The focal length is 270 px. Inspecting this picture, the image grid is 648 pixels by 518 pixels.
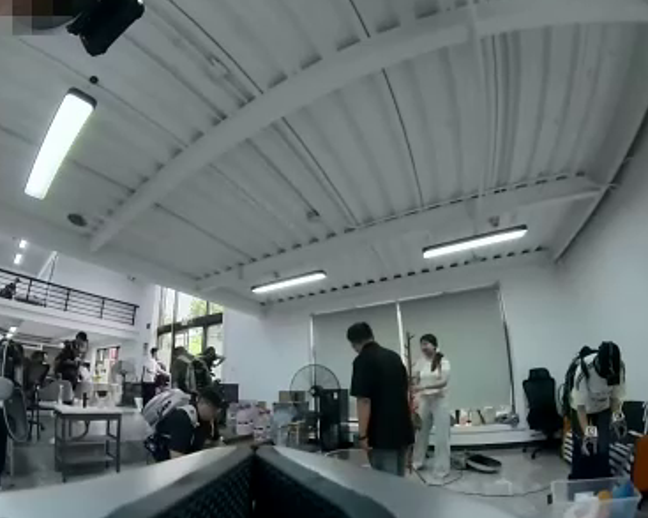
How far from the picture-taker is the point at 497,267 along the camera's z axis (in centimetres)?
412.0

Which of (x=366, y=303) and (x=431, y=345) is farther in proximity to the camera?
(x=366, y=303)

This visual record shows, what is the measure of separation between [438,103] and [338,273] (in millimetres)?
2893

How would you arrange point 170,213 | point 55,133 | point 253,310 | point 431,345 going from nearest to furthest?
point 55,133 < point 170,213 < point 431,345 < point 253,310

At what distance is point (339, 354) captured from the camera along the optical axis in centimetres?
462.1

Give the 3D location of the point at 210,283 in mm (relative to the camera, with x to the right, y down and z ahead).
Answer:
(-1758, 346, 3918)

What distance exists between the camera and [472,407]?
361.2 centimetres

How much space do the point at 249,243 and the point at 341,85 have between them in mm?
2193

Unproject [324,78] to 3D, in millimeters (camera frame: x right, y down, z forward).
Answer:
(39, -1026, 1460)

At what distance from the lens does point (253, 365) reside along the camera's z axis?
494.9cm

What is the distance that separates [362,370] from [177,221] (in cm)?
239.4

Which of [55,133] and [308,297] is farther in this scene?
[308,297]

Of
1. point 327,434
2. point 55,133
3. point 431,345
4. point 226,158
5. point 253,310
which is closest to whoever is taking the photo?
point 55,133

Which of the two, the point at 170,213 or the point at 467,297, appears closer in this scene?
the point at 170,213

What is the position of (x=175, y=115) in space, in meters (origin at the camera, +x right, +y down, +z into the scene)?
(-0.951, -1.040, 1.613)

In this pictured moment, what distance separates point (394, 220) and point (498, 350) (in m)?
2.72

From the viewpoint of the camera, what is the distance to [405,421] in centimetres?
155.7

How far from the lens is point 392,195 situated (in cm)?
272.2

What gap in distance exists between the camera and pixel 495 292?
13.519 feet

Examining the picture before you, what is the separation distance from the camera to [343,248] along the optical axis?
3232mm

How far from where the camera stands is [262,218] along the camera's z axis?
284.2 cm

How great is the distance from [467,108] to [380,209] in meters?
1.28

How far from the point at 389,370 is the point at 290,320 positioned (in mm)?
3574
